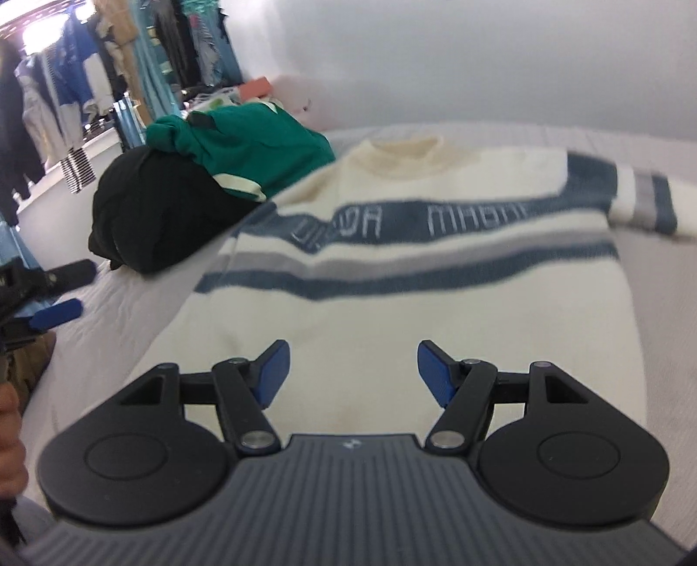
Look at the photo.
What depth would a depth sensor at the camera report for the spot at <476, 309>?
(a) 25.4 cm
(b) 14.6 cm
(c) 76.8 cm
(d) 44.2 cm
a
What depth would a depth sensor at the camera report for the spot at <293, 53>?
(a) 157.9 cm
(b) 225.6 cm
a
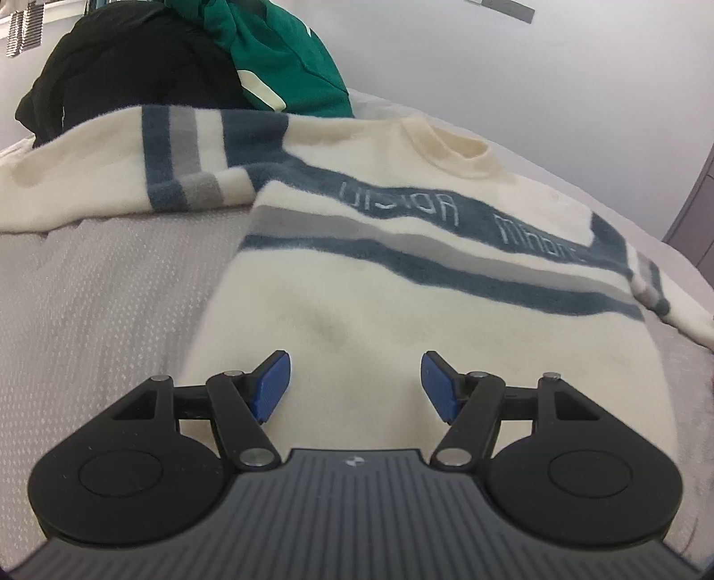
What depth would a depth sensor at the camera report for the spot at <213, 259>?
(a) 120.4 cm
(b) 42.5 cm
(c) 71.5 cm
(d) 25.2 cm
d
What depth would a depth sensor at the camera report for the spot at <506, 195>?
(a) 15.7 cm
(b) 26.9 cm
(c) 46.0 cm
(d) 9.2 cm
c
